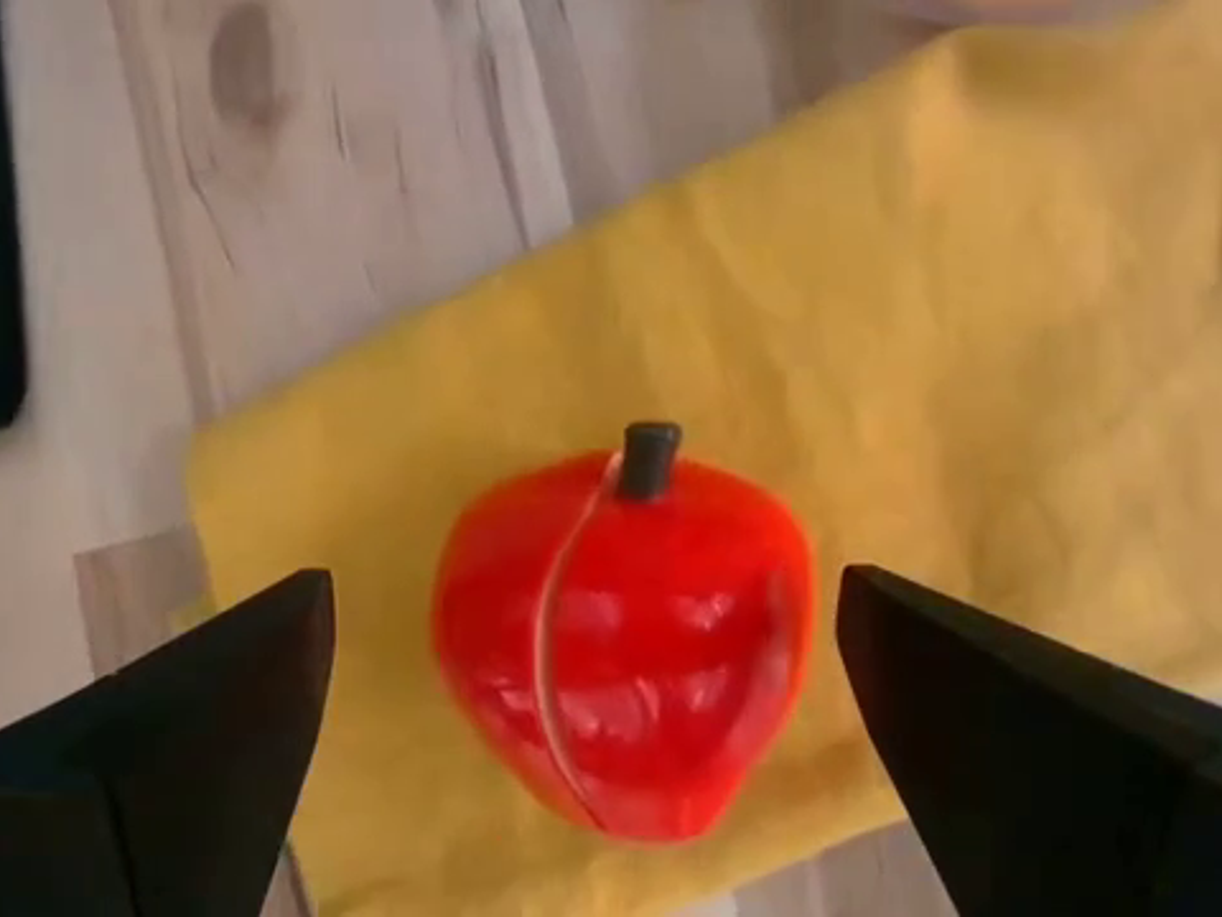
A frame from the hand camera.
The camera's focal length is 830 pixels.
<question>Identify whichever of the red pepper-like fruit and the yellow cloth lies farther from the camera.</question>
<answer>The yellow cloth</answer>
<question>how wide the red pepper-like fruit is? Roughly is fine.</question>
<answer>2 inches</answer>
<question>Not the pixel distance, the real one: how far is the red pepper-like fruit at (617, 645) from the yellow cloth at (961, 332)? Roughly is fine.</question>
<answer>3 inches</answer>
